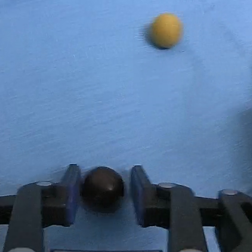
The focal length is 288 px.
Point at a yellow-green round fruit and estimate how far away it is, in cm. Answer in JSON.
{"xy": [166, 30], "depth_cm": 21.8}
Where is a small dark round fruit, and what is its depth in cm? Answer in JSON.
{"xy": [102, 189], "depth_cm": 15.0}
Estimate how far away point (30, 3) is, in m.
0.244
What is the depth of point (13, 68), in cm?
20.9
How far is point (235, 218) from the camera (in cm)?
7.3
